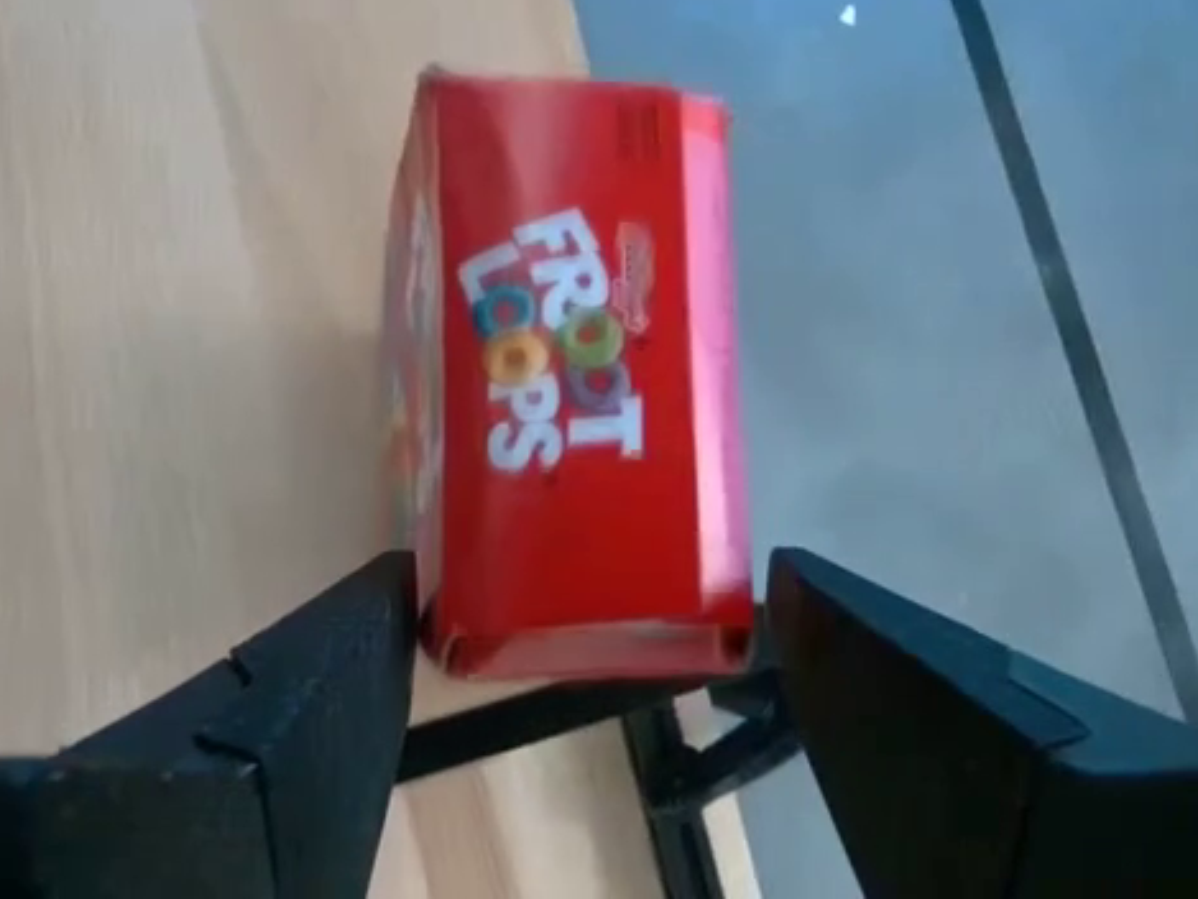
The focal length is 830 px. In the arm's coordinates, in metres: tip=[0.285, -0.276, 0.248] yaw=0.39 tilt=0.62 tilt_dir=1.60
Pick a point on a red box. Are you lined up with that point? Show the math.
Red box: at (555, 271)
Going straight down, the gripper lands at: (605, 581)
Error right in the picture ≈ -0.013 m
Error up in the picture ≈ 0.034 m
Picture right, in the arm's axes = (cos(yaw), sin(yaw)) = (cos(0.39), sin(0.39)) = (0.925, 0.380)
Picture up, in the arm's axes = (-sin(yaw), cos(yaw)) = (-0.380, 0.925)
Move = error right × picture right + error up × picture up = -0.013 × (0.925, 0.380) + 0.034 × (-0.380, 0.925) = (-0.025, 0.027) m
Target = tip + move = (0.285, -0.276) + (-0.025, 0.027) = (0.260, -0.249) m
Distance to move = √((-0.025)² + 0.027²) = 0.037 m
Lined up (within 0.02 m)? 0.037 ≥ 0.02, so no
